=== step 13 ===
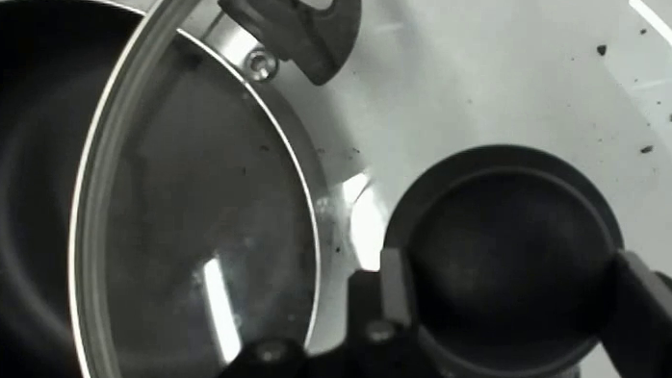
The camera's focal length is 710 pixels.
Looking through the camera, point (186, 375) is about 22.2cm away.
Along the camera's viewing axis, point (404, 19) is 41.0cm out.
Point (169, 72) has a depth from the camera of 22.7cm.
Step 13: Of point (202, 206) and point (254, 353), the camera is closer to point (254, 353).
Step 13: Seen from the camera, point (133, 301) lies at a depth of 22.4cm.
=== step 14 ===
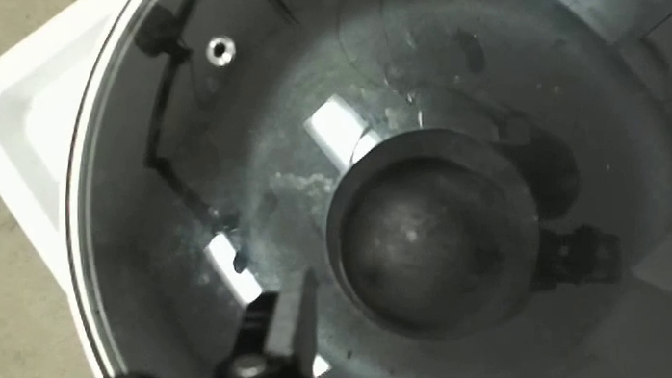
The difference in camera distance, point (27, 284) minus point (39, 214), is 84.5cm.
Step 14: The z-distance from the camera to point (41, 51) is 33.9cm.
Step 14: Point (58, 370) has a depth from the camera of 119.9cm.
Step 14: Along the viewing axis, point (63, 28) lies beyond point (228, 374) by 22.3cm.
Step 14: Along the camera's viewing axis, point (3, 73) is 34.2cm out.
